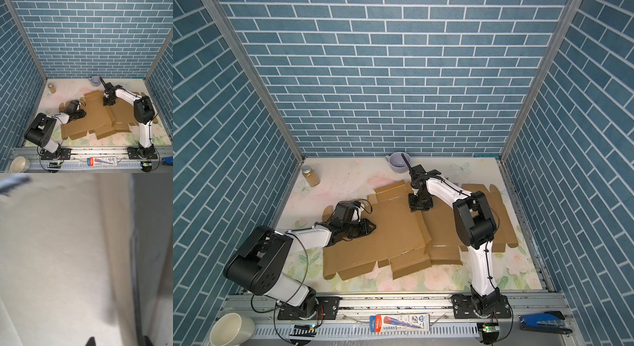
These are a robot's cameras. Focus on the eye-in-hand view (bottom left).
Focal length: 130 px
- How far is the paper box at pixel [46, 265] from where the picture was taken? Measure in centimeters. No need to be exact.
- Close to 14 centimeters.
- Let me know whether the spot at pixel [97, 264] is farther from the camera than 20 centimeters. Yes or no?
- No
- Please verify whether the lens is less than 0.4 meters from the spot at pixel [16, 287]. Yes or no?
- Yes
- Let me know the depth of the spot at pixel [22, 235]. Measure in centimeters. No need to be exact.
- About 14 centimeters from the camera.
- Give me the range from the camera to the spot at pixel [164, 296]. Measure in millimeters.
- I'd estimate 101 millimeters.
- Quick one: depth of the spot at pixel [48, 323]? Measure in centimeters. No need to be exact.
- Somewhere near 17 centimeters.
